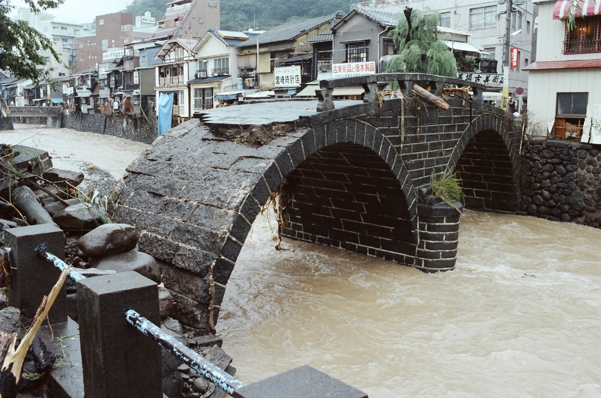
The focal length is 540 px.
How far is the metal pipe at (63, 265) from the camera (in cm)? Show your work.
Edges: (36, 247), (80, 280)
Actual span ≈ 38.0 cm
Span in the image = √((80 − 36)² + (280 − 247)²) = 55 px
Distance from the camera = focal length × actual span / span in the image = 540 × 38.0 / 55 = 373.1 cm
